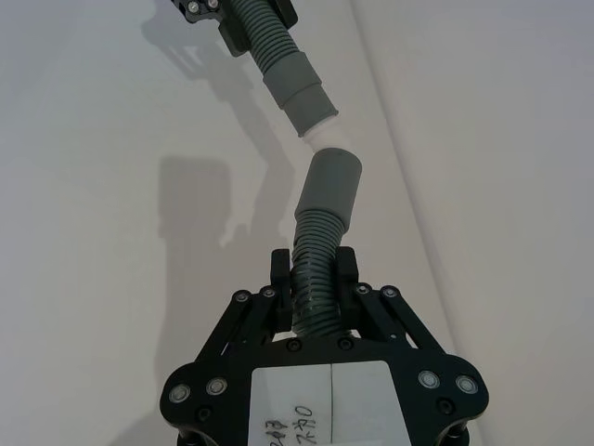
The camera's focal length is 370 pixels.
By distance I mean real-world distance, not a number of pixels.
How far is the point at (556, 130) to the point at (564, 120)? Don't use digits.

ten millimetres

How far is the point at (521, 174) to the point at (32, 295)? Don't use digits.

three hundred ninety-seven millimetres

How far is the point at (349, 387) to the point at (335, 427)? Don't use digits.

thirteen millimetres

